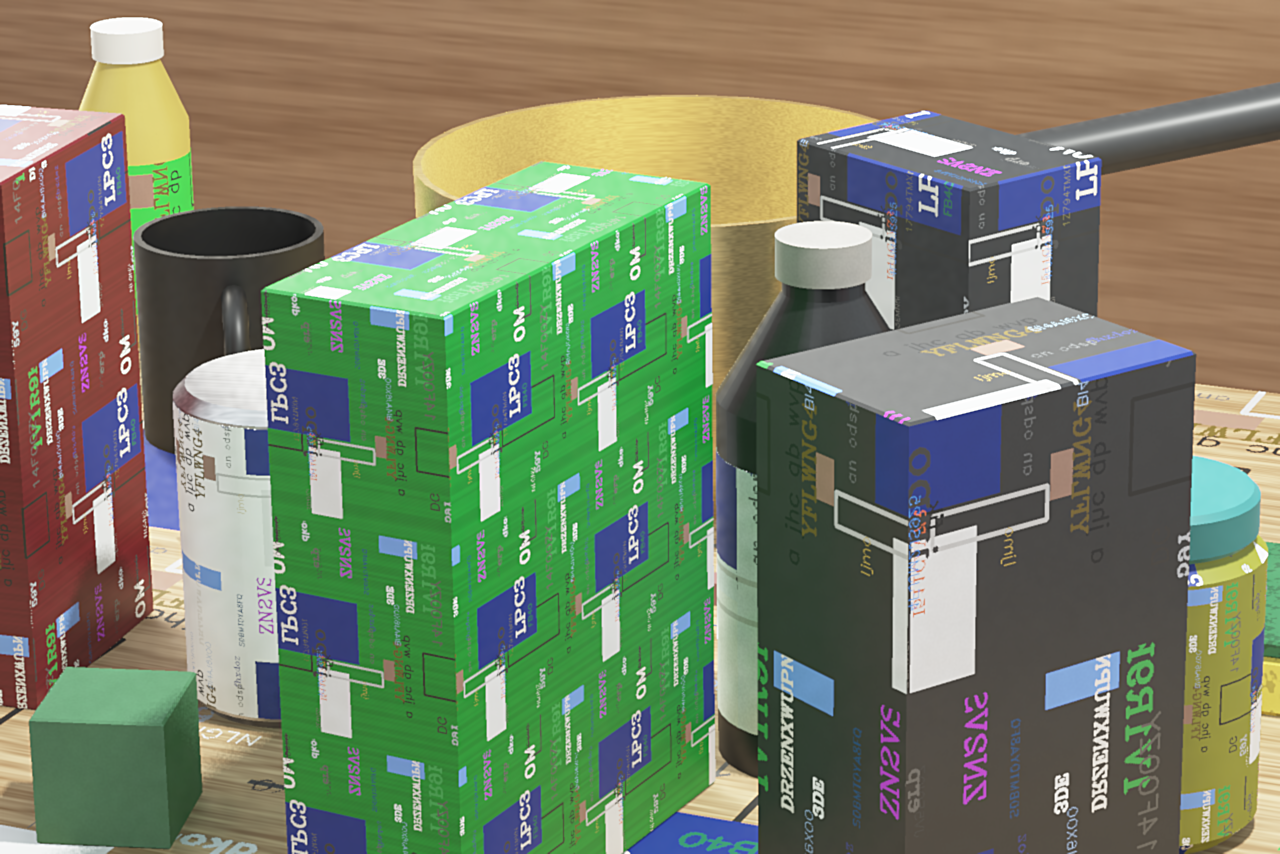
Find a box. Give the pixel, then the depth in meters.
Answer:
(497, 521), 1.079 meters

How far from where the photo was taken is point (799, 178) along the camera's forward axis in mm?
1332

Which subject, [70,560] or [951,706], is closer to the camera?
[951,706]

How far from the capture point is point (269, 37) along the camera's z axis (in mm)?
1962

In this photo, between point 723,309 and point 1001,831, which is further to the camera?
point 723,309

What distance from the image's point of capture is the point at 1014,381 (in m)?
1.03

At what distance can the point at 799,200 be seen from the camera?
1.33 meters

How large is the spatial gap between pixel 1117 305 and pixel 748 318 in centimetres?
43.3

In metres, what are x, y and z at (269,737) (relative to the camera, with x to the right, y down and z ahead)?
(-0.121, 0.101, 1.265)

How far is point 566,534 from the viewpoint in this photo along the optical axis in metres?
1.11

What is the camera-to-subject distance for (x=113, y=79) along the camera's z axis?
5.368 feet

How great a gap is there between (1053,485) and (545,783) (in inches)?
7.28

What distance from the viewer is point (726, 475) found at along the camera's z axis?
120.8 cm

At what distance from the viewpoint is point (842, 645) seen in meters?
1.05

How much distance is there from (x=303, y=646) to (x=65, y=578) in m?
0.23

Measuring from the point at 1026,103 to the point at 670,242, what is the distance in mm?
690

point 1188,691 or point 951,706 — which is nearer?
point 951,706

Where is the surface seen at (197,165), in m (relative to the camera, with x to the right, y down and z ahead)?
(-0.228, -0.135, 2.003)
